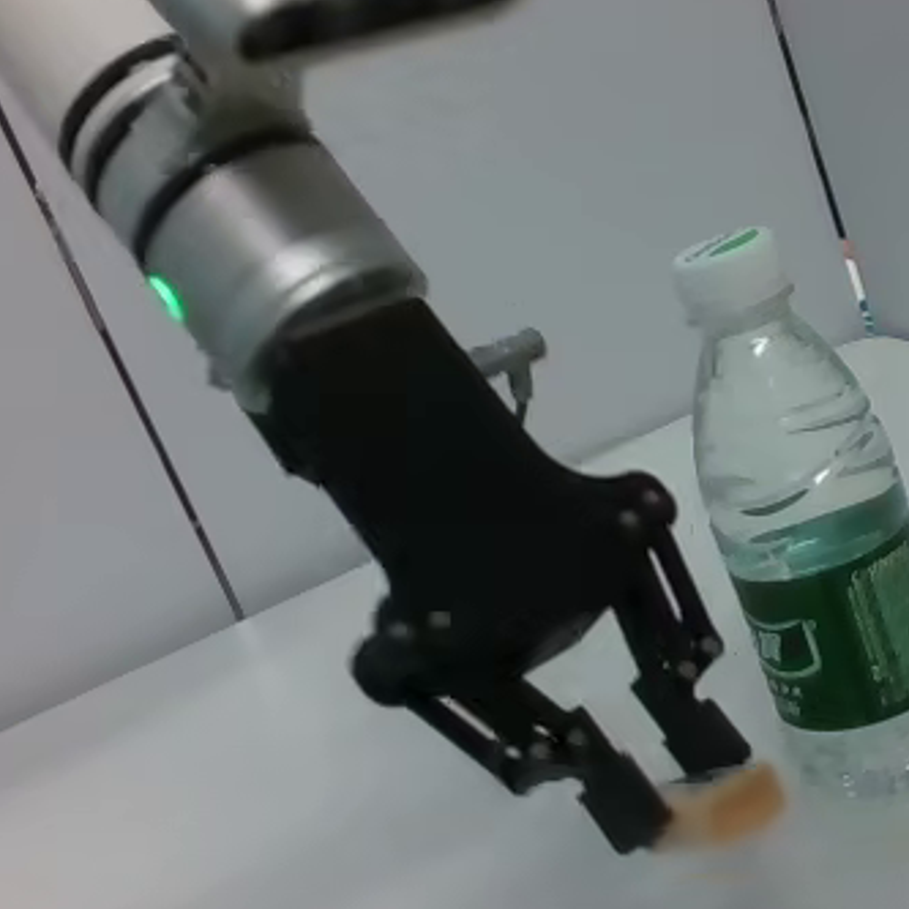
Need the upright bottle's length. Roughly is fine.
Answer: About 18 cm, I think.
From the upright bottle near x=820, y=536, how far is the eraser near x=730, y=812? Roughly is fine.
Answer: Straight line: 11 cm.
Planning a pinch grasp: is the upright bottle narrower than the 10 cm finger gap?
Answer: yes
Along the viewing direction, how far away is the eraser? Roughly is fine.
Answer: Depth: 40 cm.
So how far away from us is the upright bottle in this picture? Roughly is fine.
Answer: Estimated at 48 cm.
